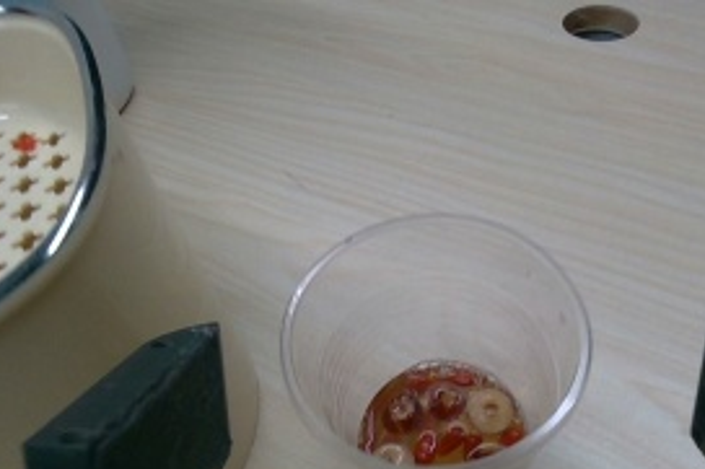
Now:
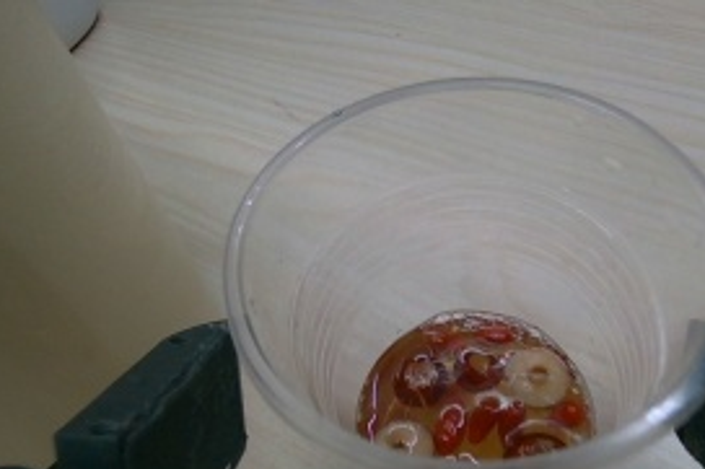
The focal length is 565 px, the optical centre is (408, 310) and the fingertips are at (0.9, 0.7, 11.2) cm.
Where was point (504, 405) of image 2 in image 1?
[465, 432]
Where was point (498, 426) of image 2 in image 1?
[462, 447]
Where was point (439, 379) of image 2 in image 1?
[415, 414]
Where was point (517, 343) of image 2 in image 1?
[477, 386]
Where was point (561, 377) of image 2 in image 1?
[507, 410]
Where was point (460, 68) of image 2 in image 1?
[442, 147]
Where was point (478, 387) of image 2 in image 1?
[446, 418]
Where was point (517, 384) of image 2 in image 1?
[475, 417]
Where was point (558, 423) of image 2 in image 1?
[505, 444]
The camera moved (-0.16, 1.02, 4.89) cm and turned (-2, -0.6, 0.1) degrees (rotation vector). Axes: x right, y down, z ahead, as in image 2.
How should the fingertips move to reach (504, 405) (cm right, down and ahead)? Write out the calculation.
Same point in image 1: (465, 432)
Lens distortion: small
Corrected for the turn = (465, 432) rotated by (2, 0.6, -0.1) degrees = (471, 412)
Shift in x = 471 - 504 = -33 px
Pixels from centre = 471 - 408 = 63 px
Depth = (focal length · move right - pixels from centre · move ahead) / shift = (565 · (-0.16) - 63 · 4.89) / (-33) = (-90.4 - 308.07) / (-33) = -398.47 / (-33) = 12.1 cm
Right of the camera = (x - centre x) · depth / focal length = (504 - 408) · 12.1 / 565 = 2.1 cm
Down from the camera = (y - centre y) · depth / focal length = (405 - 310) · 12.1 / 565 = 2.0 cm
Offset = (right, down, depth) - fingertips = (2.1, 2.0, 12.1) - (0.9, 0.7, 11.2) = (1.2, 1.3, 0.9) cm
Is that point where the fingertips would close? maybe
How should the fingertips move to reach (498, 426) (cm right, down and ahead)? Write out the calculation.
Same point in image 1: (462, 447)
Lens distortion: small
Corrected for the turn = (462, 447) rotated by (2, 0.6, -0.1) degrees = (468, 426)
Shift in x = 468 - 498 = -30 px
Pixels from centre = 468 - 408 = 60 px
Depth = (focal length · move right - pixels from centre · move ahead) / shift = (565 · (-0.16) - 60 · 4.89) / (-30) = (-90.4 - 293.4) / (-30) = -383.8 / (-30) = 12.8 cm
Right of the camera = (x - centre x) · depth / focal length = (498 - 408) · 12.8 / 565 = 2.0 cm
Down from the camera = (y - centre y) · depth / focal length = (426 - 310) · 12.8 / 565 = 2.6 cm
Offset = (right, down, depth) - fingertips = (2.0, 2.6, 12.8) - (0.9, 0.7, 11.2) = (1.1, 1.9, 1.6) cm
Is that point where the fingertips would close? no
